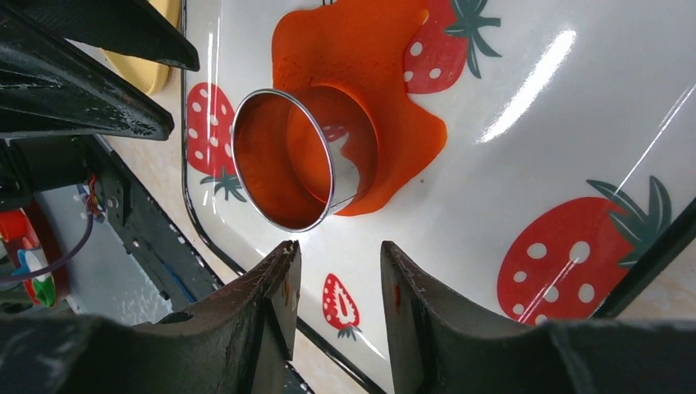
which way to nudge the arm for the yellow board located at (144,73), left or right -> left
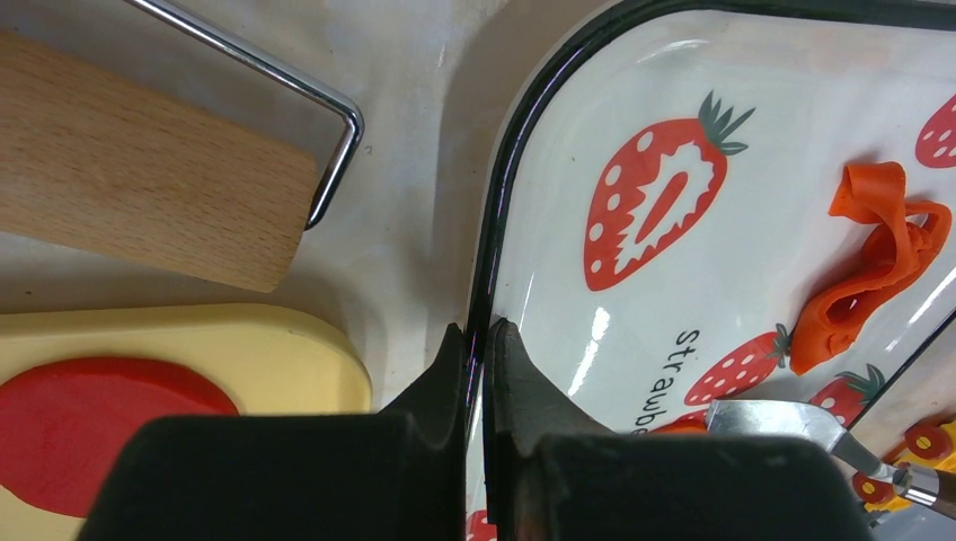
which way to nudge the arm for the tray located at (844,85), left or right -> right
